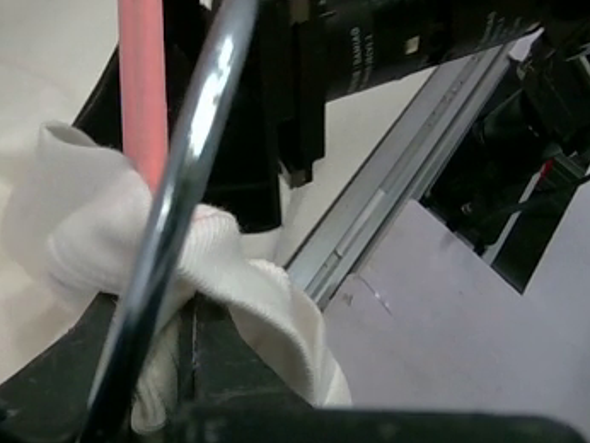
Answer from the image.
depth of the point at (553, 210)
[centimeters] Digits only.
63.5

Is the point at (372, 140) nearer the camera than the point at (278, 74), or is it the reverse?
point at (278, 74)

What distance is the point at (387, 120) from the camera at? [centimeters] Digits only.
59.7

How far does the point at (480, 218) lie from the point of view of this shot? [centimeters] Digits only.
58.8

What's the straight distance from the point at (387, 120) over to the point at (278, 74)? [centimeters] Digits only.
38.8

